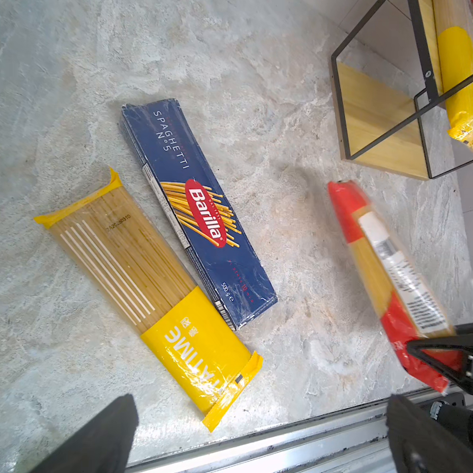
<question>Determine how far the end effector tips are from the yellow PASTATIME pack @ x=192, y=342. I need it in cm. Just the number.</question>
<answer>21.7</answer>
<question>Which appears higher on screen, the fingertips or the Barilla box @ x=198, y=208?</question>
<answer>the Barilla box @ x=198, y=208</answer>
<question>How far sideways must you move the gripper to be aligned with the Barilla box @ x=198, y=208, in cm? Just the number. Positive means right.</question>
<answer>-7.8</answer>
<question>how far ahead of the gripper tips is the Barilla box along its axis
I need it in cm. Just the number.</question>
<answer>24.1</answer>
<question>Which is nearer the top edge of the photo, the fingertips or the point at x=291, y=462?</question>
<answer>the fingertips</answer>
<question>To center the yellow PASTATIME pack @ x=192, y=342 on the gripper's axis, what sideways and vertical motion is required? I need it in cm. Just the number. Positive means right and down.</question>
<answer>-7.8, 12.8</answer>
